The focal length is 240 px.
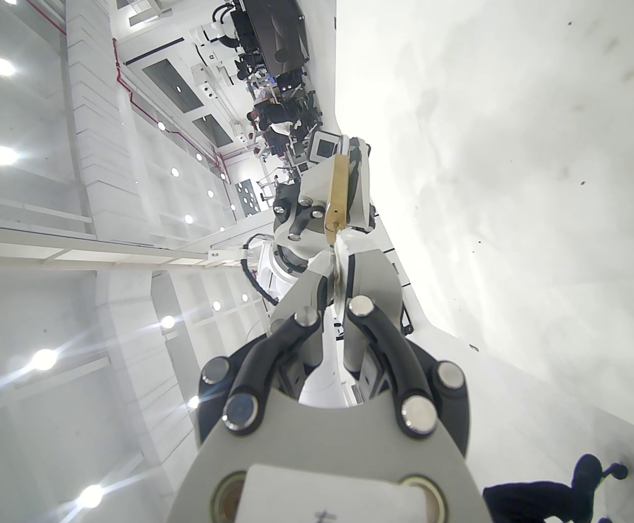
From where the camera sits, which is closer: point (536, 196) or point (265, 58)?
point (536, 196)

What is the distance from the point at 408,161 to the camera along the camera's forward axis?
1.148 ft

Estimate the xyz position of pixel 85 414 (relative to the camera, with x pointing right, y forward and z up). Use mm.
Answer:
(-2195, 2172, -1457)

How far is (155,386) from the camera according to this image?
2.919 metres

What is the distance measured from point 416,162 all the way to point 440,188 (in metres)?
0.058

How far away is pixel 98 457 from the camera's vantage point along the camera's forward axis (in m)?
2.135

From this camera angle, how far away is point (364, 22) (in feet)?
0.998

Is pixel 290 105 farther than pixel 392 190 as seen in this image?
Yes

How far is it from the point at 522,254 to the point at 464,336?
255 mm

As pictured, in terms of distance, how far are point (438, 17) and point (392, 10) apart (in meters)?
0.089

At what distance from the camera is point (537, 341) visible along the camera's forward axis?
0.236m

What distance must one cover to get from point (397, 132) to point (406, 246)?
0.781 feet

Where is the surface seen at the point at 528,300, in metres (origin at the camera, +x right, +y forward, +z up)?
(0.206, 0.226, -0.039)

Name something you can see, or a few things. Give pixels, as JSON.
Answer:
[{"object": "silver key", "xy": [337, 268]}]

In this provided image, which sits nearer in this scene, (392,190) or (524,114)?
(524,114)

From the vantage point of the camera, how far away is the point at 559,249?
0.169m

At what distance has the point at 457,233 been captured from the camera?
11.87 inches

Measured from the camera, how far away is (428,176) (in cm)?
31.4
